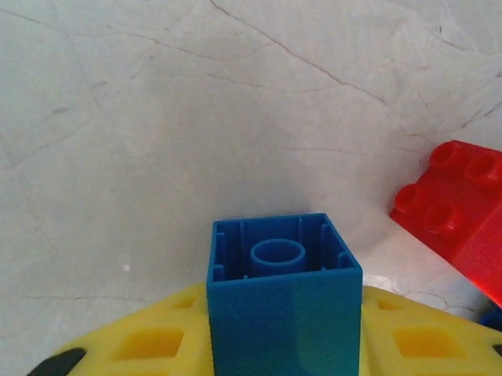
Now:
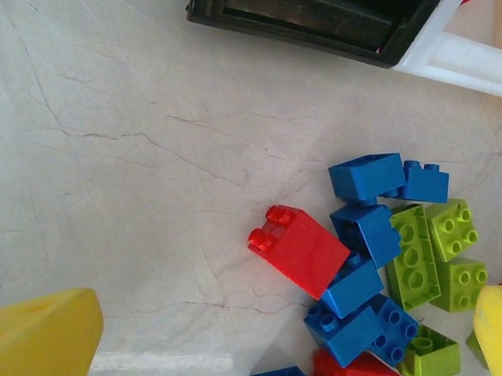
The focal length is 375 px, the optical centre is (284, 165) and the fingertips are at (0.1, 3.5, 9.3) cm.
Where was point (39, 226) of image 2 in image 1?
[17, 170]
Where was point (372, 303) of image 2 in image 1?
out of view
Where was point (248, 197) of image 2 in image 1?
[397, 124]
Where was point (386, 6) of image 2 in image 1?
out of view
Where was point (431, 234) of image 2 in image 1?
out of view
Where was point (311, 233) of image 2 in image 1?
out of view
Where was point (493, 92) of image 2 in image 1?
out of view
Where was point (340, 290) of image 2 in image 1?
out of view
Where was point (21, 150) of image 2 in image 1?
out of view
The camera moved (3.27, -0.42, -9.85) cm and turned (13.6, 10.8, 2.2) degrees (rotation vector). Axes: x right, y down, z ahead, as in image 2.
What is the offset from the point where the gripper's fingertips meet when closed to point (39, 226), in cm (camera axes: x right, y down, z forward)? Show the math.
Same point in image 1: (17, 170)
Lens distortion: small
With the camera's turn undone = (17, 170) rotated by (-13.6, -10.8, -2.2) degrees = (-120, 285)
Parallax in x = -120 - 39 = -159 px
Pixels from centre = -120 - 284 = -404 px
Depth = (focal length * move right - pixels from centre * move ahead) / parallax = (375 * 3.27 - (-404) * (-9.85)) / (-159) = (1226.25 - 3979.4) / (-159) = -2753.15 / (-159) = 17.3 cm
Right of the camera = (x - centre x) * depth / focal length = (39 - 284) * 17.3 / 375 = -11.3 cm
Down from the camera = (y - centre y) * depth / focal length = (226 - 165) * 17.3 / 375 = 2.8 cm
From the fingertips = (right, down, depth) - fingertips = (-11.3, 2.8, 17.3) - (0.1, 3.5, 9.3) = (-11.4, -0.7, 8.0) cm
If I closed now, would that point be between the fingertips? no
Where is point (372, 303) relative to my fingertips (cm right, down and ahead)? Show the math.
Same point in image 1: out of view, so can't triangulate
Estimated depth: about 23.0 cm
Right of the camera = (x - centre x) * depth / focal length = (372 - 284) * 23.0 / 375 = 5.4 cm
Down from the camera = (y - centre y) * depth / focal length = (303 - 165) * 23.0 / 375 = 8.5 cm
From the fingertips = (right, down, depth) - fingertips = (5.4, 8.5, 23.0) - (0.1, 3.5, 9.3) = (5.3, 5.0, 13.7) cm
If I closed now, would that point be between the fingertips? no
